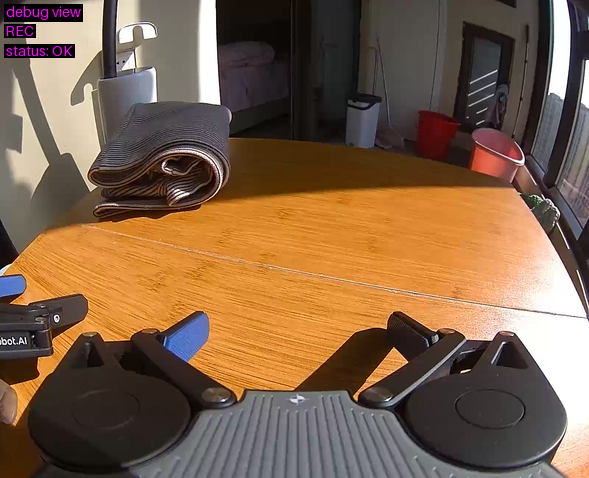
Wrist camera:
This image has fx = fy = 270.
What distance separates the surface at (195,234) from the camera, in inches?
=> 8.5 in
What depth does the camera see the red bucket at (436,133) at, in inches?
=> 63.3 in
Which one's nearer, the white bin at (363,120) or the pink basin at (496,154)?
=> the pink basin
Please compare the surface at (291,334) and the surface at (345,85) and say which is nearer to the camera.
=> the surface at (291,334)
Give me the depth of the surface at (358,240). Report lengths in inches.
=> 8.2 in
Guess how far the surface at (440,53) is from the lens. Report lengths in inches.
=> 57.2 in
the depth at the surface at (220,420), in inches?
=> 1.9 in
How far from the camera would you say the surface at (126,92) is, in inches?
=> 12.3 in
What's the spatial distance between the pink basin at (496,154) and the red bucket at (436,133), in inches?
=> 19.5 in
